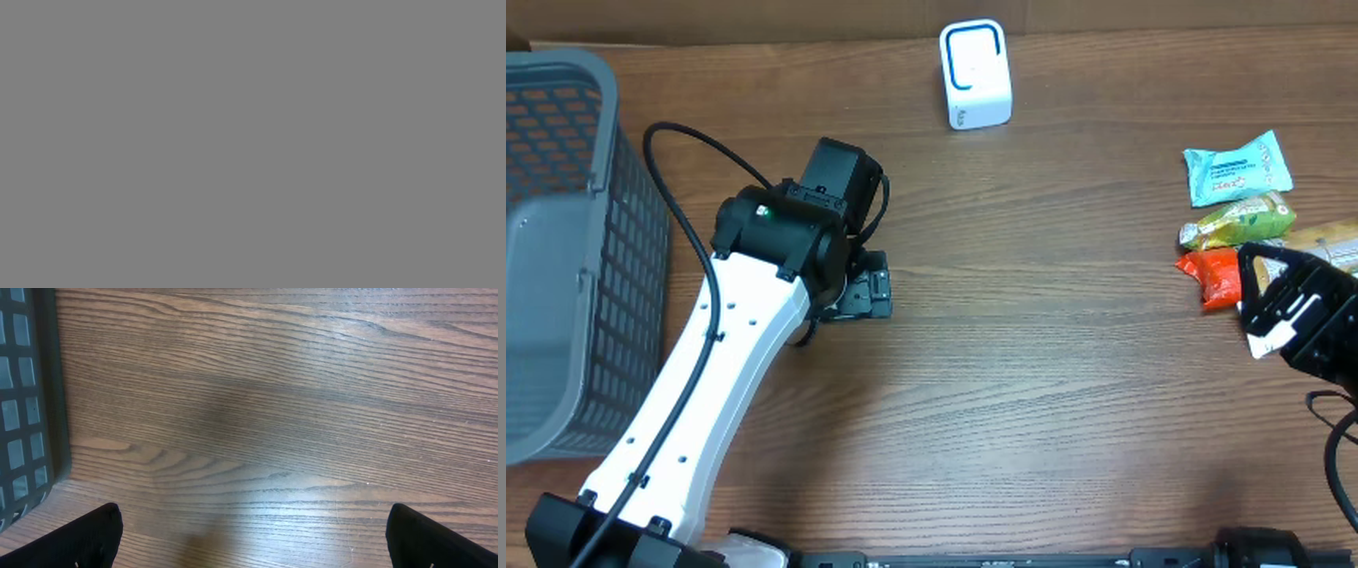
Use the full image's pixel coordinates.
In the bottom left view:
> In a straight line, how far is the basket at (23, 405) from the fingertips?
Estimated at 263 mm.
